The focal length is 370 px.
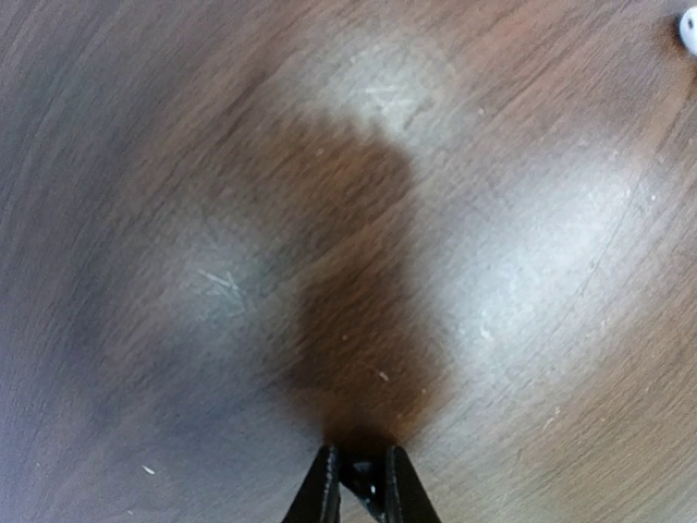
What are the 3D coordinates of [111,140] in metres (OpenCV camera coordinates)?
(-0.057, -0.031, 0.068)

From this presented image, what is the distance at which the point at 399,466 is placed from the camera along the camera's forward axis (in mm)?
79

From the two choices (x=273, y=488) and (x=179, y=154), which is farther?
(x=273, y=488)

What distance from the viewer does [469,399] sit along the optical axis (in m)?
0.089

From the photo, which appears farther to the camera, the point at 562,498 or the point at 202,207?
the point at 562,498

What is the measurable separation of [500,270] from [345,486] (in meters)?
0.075

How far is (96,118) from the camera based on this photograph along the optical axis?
2.62 inches

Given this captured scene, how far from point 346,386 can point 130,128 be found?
0.263ft

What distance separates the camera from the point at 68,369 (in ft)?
0.286

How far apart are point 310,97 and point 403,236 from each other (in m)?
0.035

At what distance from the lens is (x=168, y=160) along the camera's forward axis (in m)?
0.071

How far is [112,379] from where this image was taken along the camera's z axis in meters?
0.088

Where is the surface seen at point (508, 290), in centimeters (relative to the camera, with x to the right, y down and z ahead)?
(3.5, 0.4, 8.0)

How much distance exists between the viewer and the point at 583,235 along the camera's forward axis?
2.98 inches

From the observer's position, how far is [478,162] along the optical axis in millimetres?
71

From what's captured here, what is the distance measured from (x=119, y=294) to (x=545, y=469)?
5.39 inches
